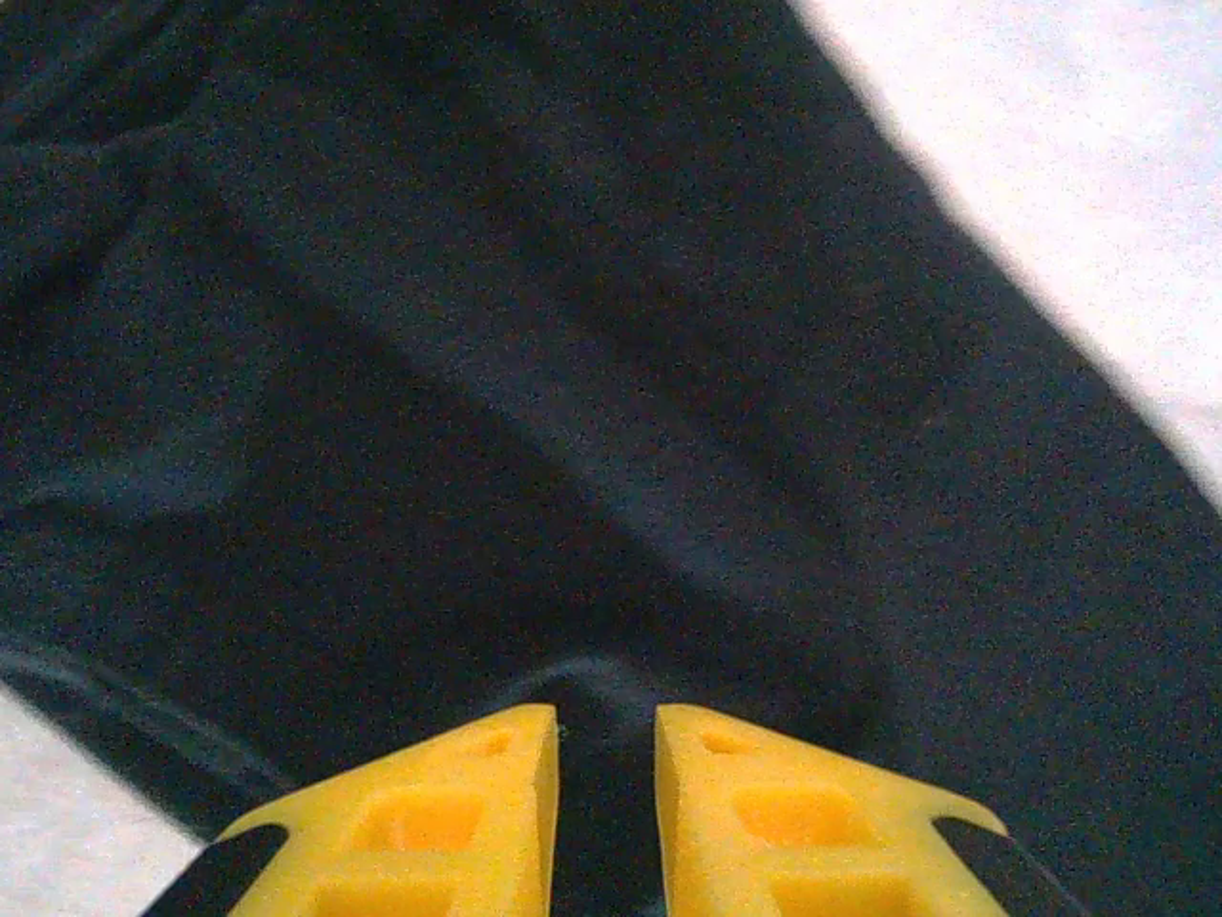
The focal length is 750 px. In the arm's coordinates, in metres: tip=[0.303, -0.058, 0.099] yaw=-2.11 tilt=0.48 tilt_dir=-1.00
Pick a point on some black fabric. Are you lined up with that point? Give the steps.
Black fabric: pixel (478, 358)
Where the gripper would land: (521, 602)
Offset right in the image ≈ -0.010 m
Offset up in the image ≈ 0.057 m
Image right, in the arm's axes = (cos(yaw), sin(yaw)) = (cos(-2.11), sin(-2.11)) = (-0.513, -0.858)
Image up, in the arm's axes = (-sin(yaw), cos(yaw)) = (0.858, -0.513)
Move = offset right × image right + offset up × image up = -0.010 × (-0.513, -0.858) + 0.057 × (0.858, -0.513) = (0.054, -0.021) m
New position = tip + move = (0.303, -0.058) + (0.054, -0.021) = (0.357, -0.079) m
Length of the move = √(0.054² + (-0.021)²) = 0.058 m
Lined up (within 0.02 m)? 0.058 ≥ 0.02, so no
